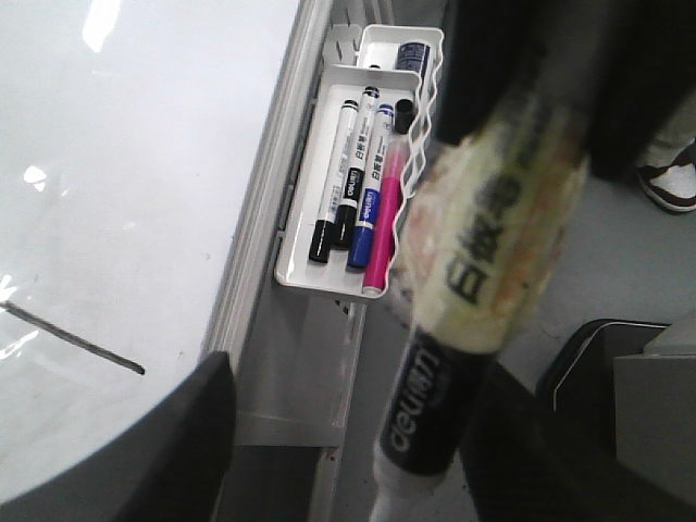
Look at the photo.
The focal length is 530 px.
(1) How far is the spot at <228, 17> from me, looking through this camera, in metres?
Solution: Close to 0.263 metres.
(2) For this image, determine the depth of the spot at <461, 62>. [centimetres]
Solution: About 6.9 centimetres from the camera.
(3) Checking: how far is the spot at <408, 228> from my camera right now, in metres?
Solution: Close to 0.097 metres.
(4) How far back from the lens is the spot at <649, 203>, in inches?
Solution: Approximately 42.8 inches.
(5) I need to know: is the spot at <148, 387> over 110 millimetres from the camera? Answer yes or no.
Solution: yes
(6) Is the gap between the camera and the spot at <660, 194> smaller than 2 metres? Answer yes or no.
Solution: yes
